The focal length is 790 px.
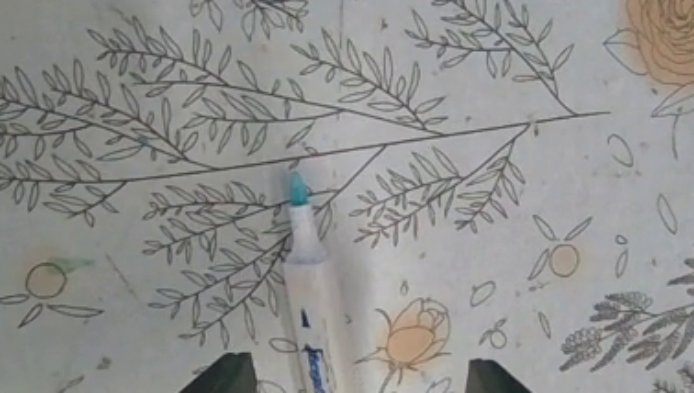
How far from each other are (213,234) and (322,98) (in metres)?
0.041

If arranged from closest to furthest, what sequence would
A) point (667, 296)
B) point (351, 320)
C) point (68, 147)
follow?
point (68, 147), point (351, 320), point (667, 296)

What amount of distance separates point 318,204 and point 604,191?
0.081m

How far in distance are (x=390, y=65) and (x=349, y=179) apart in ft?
0.096

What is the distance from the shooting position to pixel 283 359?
0.195 m

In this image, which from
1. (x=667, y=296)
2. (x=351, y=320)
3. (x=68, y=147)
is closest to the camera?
(x=68, y=147)

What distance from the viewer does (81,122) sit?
17.7 cm

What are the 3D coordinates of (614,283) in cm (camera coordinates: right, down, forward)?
(7.6, 2.5, 22.0)

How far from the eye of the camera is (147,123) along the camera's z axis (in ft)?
0.593

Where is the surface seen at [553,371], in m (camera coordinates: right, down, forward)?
(0.058, 0.049, 0.217)

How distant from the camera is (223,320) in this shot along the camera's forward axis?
18.9 cm

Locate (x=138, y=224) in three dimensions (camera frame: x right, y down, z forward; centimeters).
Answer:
(-4.7, 0.7, 18.2)

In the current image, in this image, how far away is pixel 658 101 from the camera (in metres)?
0.218

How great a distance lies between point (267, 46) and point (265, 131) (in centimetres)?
1.9

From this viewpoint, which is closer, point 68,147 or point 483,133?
point 68,147

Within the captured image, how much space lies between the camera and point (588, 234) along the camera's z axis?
0.707 ft

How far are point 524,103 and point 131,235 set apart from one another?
103mm

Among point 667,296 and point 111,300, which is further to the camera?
point 667,296

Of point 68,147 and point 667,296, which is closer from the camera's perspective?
point 68,147

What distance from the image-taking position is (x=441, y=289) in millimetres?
205

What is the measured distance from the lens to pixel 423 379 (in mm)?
206

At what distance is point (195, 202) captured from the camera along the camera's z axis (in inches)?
7.29

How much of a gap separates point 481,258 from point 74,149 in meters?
0.103
